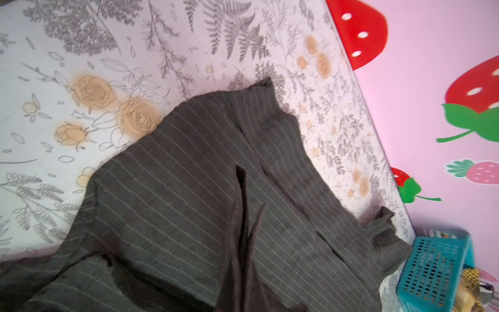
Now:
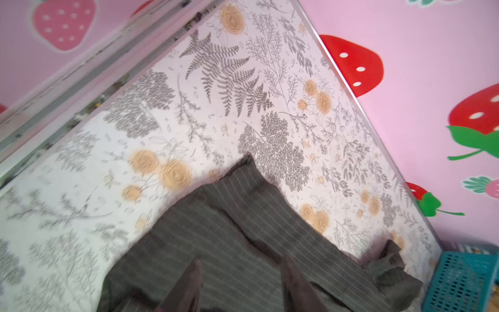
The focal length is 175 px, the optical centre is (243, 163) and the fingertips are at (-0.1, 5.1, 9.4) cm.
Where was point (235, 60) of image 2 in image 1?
out of view
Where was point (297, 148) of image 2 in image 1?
[294, 112]
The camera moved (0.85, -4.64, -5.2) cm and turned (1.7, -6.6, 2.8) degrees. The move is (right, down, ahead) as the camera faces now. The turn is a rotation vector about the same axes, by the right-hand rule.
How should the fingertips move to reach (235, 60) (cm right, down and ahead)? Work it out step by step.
Match in image 1: out of view, so can't triangulate
Depth by eye ≈ 27.3 cm
Right of the camera ≈ -1.2 cm
Down from the camera ≈ -15.1 cm
Offset = (right, down, depth) − fingertips = (-1.2, -15.1, 27.3) − (-0.1, 5.1, 9.4) = (-1.1, -20.2, 17.9) cm
Between the fingers? no
